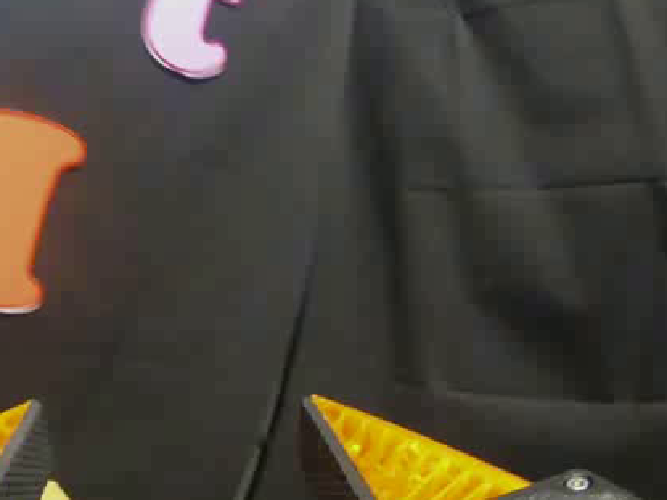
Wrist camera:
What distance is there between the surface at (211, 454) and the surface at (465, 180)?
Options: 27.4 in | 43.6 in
27.4 in
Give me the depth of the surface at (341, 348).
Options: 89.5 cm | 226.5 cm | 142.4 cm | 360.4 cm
89.5 cm
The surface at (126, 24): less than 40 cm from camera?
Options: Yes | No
No
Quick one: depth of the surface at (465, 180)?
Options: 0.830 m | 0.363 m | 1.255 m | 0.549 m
0.830 m
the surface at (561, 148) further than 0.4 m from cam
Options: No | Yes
Yes
